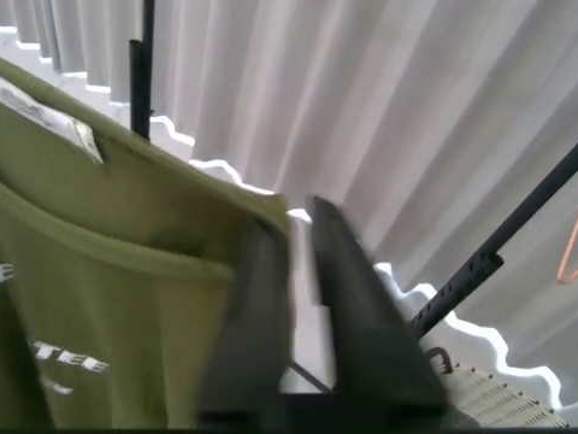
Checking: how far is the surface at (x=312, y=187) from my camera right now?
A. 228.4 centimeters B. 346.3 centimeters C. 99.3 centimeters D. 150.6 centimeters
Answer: D.
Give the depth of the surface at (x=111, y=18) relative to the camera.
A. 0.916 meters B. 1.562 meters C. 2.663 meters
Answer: B.
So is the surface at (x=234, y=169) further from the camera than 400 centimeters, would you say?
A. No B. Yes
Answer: A.
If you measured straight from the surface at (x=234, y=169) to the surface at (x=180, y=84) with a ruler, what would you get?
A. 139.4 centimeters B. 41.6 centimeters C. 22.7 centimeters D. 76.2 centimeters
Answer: B.
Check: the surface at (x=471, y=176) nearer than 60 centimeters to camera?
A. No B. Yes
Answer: A.
